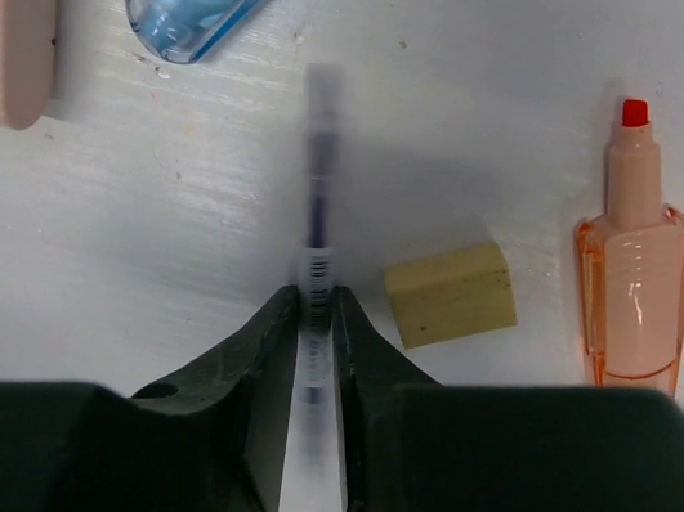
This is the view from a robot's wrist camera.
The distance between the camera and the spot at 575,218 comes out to 135 millimetres.
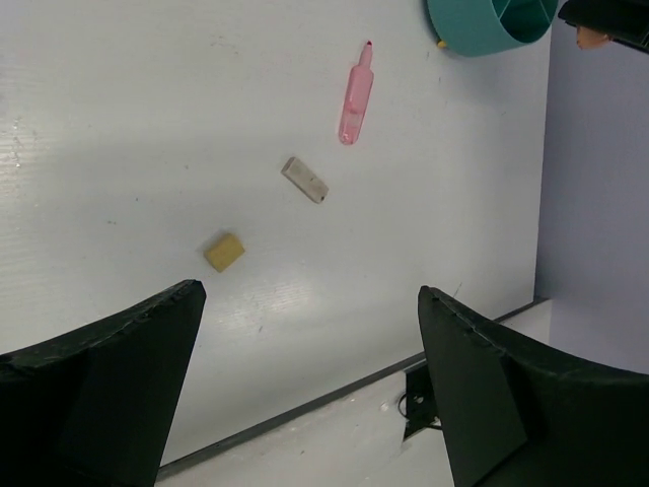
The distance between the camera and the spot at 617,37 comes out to 307 millimetres.
